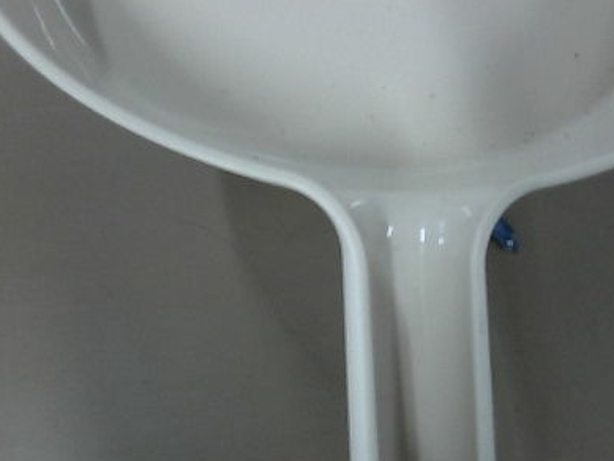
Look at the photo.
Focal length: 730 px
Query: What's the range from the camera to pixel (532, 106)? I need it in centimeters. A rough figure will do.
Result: 21 centimeters
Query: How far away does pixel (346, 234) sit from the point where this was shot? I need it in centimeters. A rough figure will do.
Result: 15 centimeters
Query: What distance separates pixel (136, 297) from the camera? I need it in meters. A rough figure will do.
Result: 0.29 meters
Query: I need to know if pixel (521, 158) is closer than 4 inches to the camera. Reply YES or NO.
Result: NO
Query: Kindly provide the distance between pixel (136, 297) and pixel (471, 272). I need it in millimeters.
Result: 176 millimeters
